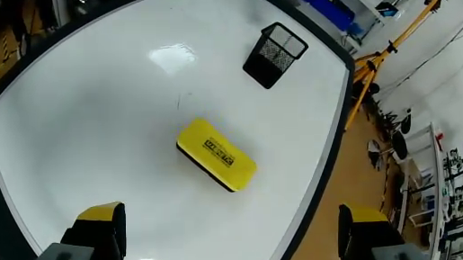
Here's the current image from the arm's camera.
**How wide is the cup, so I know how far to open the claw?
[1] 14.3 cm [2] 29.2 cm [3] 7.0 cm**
[3] 7.0 cm

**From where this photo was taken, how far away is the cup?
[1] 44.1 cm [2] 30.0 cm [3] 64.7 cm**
[2] 30.0 cm

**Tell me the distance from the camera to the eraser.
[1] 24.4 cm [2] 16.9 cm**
[1] 24.4 cm

